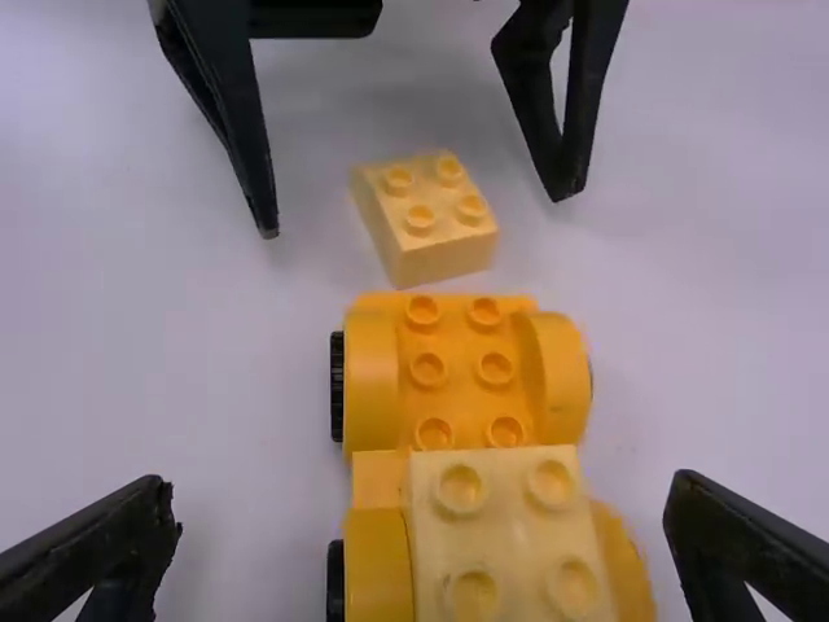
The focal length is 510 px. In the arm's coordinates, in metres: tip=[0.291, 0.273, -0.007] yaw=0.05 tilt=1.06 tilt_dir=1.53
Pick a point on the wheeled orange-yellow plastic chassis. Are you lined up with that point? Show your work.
Wheeled orange-yellow plastic chassis: at (463, 340)
Going straight down, the gripper lands at: (419, 503)
Error right in the image ≈ 0.013 m
Error up in the image ≈ 0.042 m
Image right, in the arm's axes = (cos(yaw), sin(yaw)) = (cos(0.05), sin(0.05)) = (0.999, 0.050)
Image up, in the arm's axes = (-sin(yaw), cos(yaw)) = (-0.050, 0.999)
Move = error right × image right + error up × image up = 0.013 × (0.999, 0.050) + 0.042 × (-0.050, 0.999) = (0.011, 0.043) m
Goal = tip + move = (0.291, 0.273) + (0.011, 0.043) = (0.302, 0.316) m
Distance to move = √(0.011² + 0.043²) = 0.044 m
Lined up (within 0.02 m)? 0.044 ≥ 0.02, so no
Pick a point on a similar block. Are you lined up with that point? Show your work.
Similar block: at (508, 525)
Going straight down, the gripper lands at: (419, 503)
Error right in the image ≈ 0.014 m
Error up in the image ≈ -0.006 m
Image right, in the arm's axes = (cos(yaw), sin(yaw)) = (cos(0.05), sin(0.05)) = (0.999, 0.050)
Image up, in the arm's axes = (-sin(yaw), cos(yaw)) = (-0.050, 0.999)
Move = error right × image right + error up × image up = 0.014 × (0.999, 0.050) + (-0.006) × (-0.050, 0.999) = (0.014, -0.005) m
Goal = tip + move = (0.291, 0.273) + (0.014, -0.005) = (0.305, 0.268) m
Distance to move = √(0.014² + (-0.005)²) = 0.015 m
Lined up (within 0.02 m)? 0.015 < 0.02, so yes
